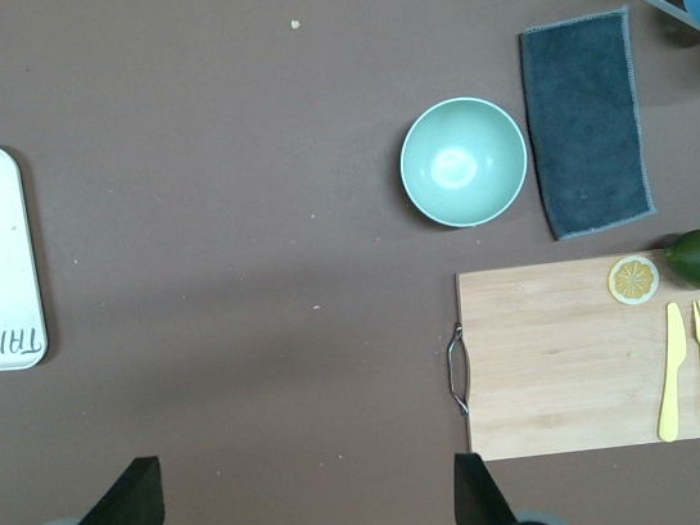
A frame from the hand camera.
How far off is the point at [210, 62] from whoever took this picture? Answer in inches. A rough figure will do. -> 22in, roughly.
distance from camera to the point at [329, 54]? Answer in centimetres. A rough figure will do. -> 56cm from the camera.
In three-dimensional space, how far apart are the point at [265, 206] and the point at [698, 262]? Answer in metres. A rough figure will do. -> Approximately 0.48m.
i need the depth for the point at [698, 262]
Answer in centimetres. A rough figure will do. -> Around 53cm.
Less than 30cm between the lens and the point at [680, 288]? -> Nope
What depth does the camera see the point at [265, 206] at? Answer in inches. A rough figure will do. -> The camera is 23in from the point at [265, 206].
